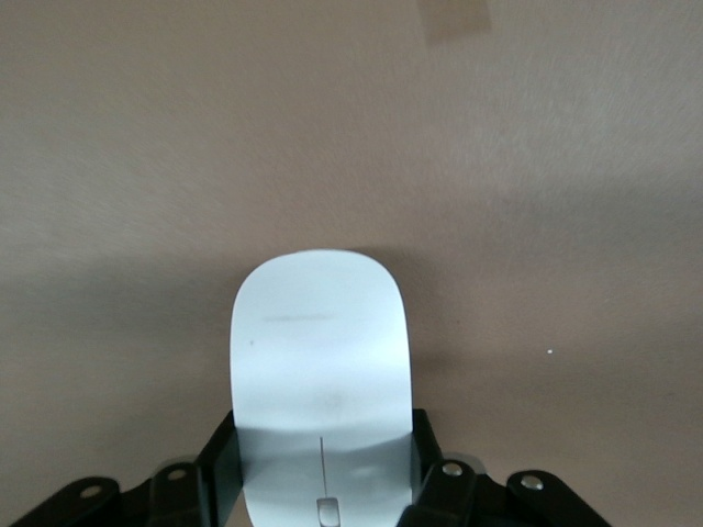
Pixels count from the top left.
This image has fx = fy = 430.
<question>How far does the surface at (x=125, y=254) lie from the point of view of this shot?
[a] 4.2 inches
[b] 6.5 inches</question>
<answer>b</answer>
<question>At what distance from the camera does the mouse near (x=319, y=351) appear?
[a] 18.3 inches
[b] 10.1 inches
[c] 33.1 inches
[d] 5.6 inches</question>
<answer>d</answer>
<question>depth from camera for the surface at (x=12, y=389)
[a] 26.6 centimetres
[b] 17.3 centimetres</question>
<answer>b</answer>
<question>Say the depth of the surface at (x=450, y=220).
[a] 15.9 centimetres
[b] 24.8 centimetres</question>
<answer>a</answer>
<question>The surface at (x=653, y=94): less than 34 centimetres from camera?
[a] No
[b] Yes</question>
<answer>b</answer>
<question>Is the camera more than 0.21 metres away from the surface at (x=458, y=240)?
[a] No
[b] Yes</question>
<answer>a</answer>
